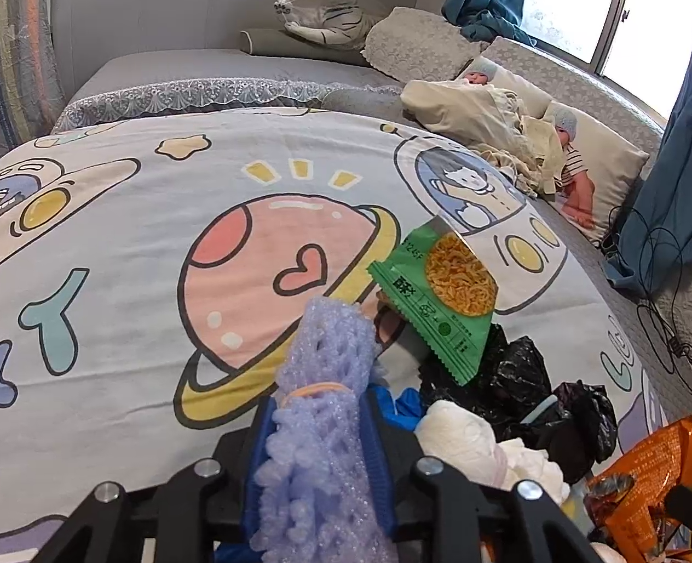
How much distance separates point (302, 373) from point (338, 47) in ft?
6.71

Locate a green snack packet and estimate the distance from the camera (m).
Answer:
(442, 299), 0.172 m

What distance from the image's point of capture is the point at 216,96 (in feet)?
3.13

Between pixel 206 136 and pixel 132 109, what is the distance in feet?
2.86

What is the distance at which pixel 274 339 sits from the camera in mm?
166

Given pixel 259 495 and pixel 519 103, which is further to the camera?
pixel 519 103

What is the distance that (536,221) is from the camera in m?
0.36

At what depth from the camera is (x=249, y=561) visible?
0.276ft

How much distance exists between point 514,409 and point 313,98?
1.23 metres

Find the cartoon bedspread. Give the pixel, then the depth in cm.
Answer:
[96, 255], 17.1 cm

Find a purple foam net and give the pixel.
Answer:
[321, 475]

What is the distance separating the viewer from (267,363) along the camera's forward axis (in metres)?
0.16

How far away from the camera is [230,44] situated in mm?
1555

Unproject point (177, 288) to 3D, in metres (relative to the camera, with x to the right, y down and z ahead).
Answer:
(-0.094, 0.002, 0.172)

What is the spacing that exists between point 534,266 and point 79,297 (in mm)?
356

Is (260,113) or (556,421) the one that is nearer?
(556,421)

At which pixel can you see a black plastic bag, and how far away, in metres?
(518, 381), 0.154 metres

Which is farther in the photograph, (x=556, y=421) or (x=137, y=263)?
(x=137, y=263)

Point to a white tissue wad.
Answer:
(470, 436)

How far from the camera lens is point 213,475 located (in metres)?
0.07

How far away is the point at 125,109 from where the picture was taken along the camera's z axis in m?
0.82

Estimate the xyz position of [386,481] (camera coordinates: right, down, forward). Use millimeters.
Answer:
(11, 48, 72)
